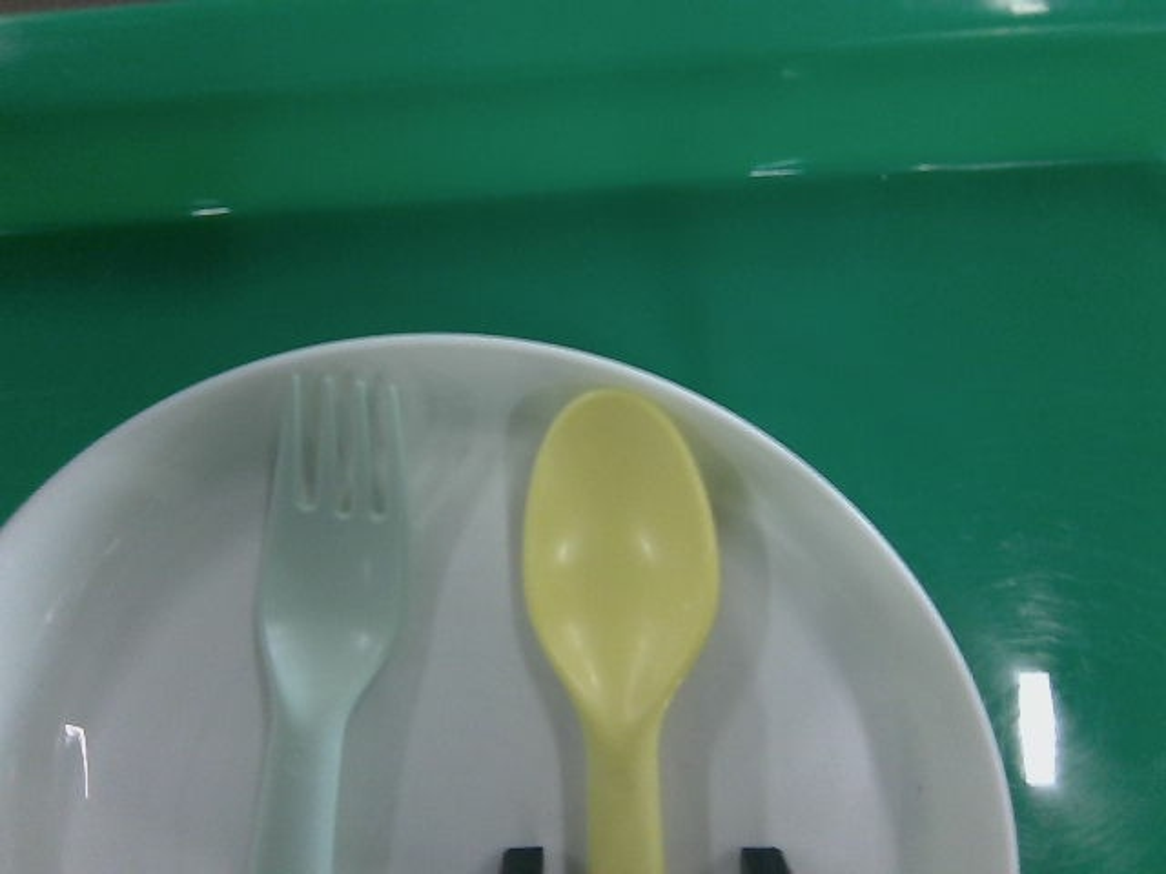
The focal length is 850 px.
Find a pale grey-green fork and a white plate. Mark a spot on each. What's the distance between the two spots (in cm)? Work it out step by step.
Pale grey-green fork: at (330, 585), depth ≈ 14.7 cm
White plate: at (818, 727), depth ≈ 15.0 cm
Gap across the image ≈ 8.9 cm
Depth gap = 15.0 − 14.7 = 0.3 cm
Straight-line distance = √(gap across the image² + depth gap²) = √(8.9² + 0.3²) = 8.9 cm
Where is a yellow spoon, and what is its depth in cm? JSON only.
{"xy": [618, 565], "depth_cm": 14.3}
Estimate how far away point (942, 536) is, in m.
0.156
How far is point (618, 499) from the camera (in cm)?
14.3
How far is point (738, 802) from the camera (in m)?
0.150
